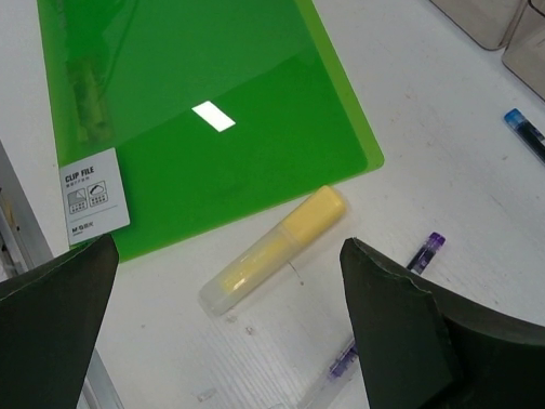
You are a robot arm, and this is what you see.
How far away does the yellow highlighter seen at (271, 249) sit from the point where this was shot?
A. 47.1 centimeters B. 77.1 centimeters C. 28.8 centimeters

C. 28.8 centimeters

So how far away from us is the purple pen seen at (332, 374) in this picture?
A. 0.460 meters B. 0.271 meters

B. 0.271 meters

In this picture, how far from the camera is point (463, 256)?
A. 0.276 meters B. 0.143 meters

A. 0.276 meters

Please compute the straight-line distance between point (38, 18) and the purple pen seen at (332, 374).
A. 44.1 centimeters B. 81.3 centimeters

A. 44.1 centimeters

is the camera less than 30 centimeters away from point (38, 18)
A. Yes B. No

B. No

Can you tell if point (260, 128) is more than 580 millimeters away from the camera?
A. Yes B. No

B. No

